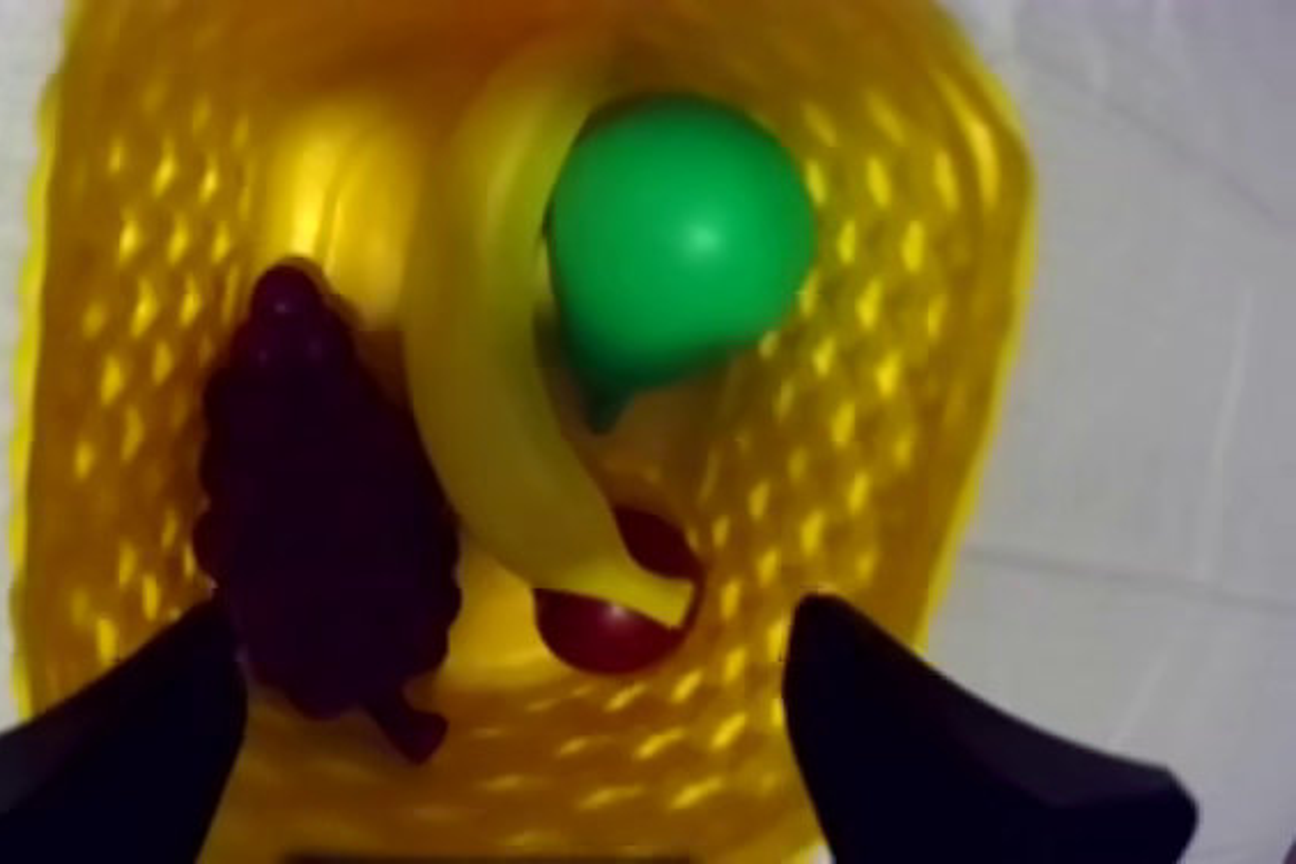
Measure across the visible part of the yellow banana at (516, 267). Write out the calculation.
Physical size ≈ 12.7 cm
Edge pixels: (488, 81), (565, 590)
Size in pixels = √((565 − 488)² + (590 − 81)²) = 515 px
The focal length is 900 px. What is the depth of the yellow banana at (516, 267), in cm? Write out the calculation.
Distance from the camera = focal length × physical size ÷ size in pixels = 900 × 12.7 ÷ 515 = 22.2 cm
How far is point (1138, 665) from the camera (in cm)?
32.5
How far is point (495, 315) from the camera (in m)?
0.205
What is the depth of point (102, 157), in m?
0.137
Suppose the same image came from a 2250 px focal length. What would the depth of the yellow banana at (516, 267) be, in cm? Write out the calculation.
Distance from the camera = focal length × physical size ÷ size in pixels = 2250 × 12.7 ÷ 515 = 55.5 cm
